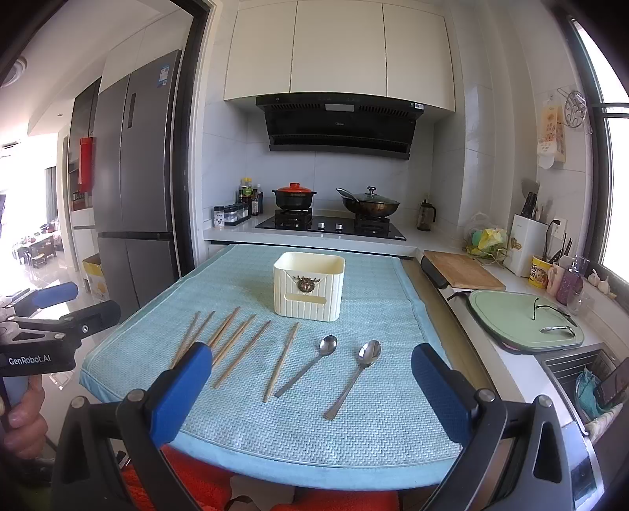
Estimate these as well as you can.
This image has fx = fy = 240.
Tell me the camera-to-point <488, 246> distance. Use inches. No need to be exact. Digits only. 32
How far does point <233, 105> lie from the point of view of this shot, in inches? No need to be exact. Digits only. 45
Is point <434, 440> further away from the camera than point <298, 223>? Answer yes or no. no
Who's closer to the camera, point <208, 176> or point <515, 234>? point <515, 234>
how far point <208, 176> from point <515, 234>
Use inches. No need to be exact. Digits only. 58
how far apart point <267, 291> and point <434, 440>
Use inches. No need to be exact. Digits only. 22
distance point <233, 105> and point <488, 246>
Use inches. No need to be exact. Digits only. 61
